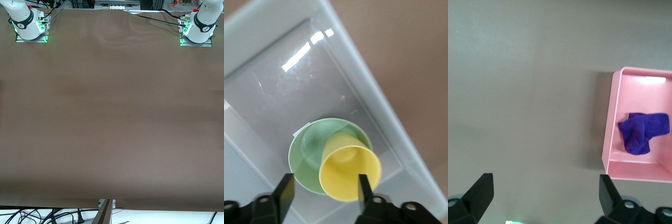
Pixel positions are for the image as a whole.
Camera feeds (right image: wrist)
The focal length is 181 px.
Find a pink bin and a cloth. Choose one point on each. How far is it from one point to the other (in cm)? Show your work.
Pink bin: at (610, 140), depth ~ 52.3 cm
Cloth: at (643, 132), depth ~ 57.1 cm
Offset across the image ~ 11.9 cm
Depth offset = 57.1 - 52.3 = 4.8 cm
Straight-line distance = sqrt(offset across the image**2 + depth offset**2) = sqrt(11.9**2 + 4.8**2) = 12.8 cm
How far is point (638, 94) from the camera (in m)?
0.579
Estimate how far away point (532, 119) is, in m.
0.594
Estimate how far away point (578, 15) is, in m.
0.533
